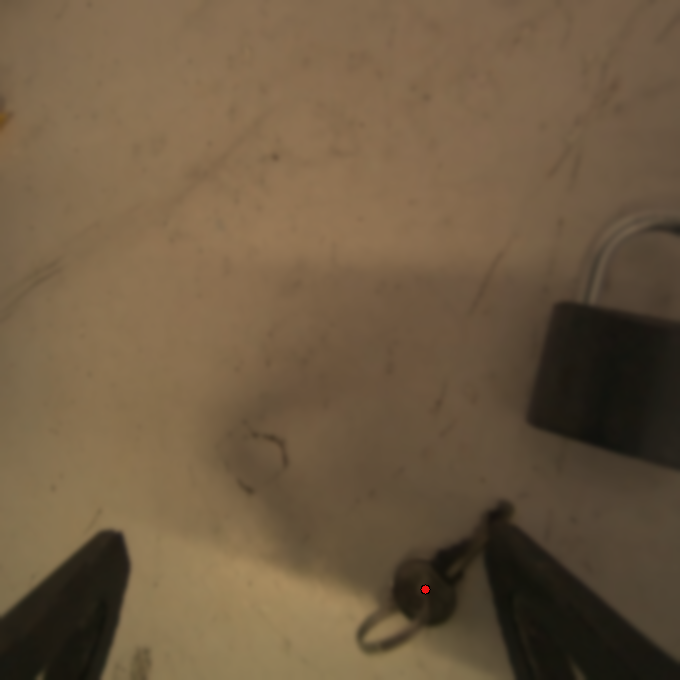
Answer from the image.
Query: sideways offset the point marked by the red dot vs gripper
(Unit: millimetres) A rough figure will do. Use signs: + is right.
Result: +34
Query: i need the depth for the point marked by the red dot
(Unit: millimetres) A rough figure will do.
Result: 103
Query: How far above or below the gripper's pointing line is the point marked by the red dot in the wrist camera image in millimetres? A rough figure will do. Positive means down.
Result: +18
